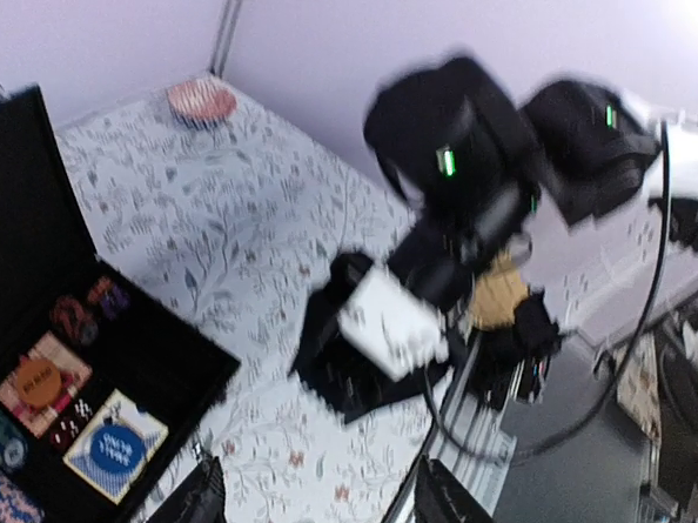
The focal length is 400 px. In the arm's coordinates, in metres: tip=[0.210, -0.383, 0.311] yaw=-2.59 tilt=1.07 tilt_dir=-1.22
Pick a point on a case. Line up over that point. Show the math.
Case: pixel (21, 252)
Where the gripper would land: (208, 498)
Gap right in the image ≈ -0.223 m
Gap up in the image ≈ 0.187 m
Image right, in the arm's axes = (cos(yaw), sin(yaw)) = (cos(-2.59), sin(-2.59)) = (-0.852, -0.524)
Image up, in the arm's axes = (-sin(yaw), cos(yaw)) = (0.524, -0.852)
Move = gap right × image right + gap up × image up = -0.223 × (-0.852, -0.524) + 0.187 × (0.524, -0.852) = (0.288, -0.042) m
New position = tip + move = (0.210, -0.383) + (0.288, -0.042) = (0.498, -0.425) m
Length of the move = √(0.288² + (-0.042)²) = 0.291 m
Lined up already (within 0.02 m)? 0.291 ≥ 0.02, so no
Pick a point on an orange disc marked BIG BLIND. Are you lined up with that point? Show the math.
Orange disc marked BIG BLIND: pixel (37, 376)
Where the gripper would land: (208, 498)
Gap right in the image ≈ -0.182 m
Gap up in the image ≈ 0.082 m
Image right, in the arm's axes = (cos(yaw), sin(yaw)) = (cos(-2.59), sin(-2.59)) = (-0.852, -0.524)
Image up, in the arm's axes = (-sin(yaw), cos(yaw)) = (0.524, -0.852)
Move = gap right × image right + gap up × image up = -0.182 × (-0.852, -0.524) + 0.082 × (0.524, -0.852) = (0.198, 0.026) m
New position = tip + move = (0.210, -0.383) + (0.198, 0.026) = (0.408, -0.357) m
Length of the move = √(0.198² + 0.026²) = 0.200 m
Lined up (within 0.02 m)? 0.200 ≥ 0.02, so no
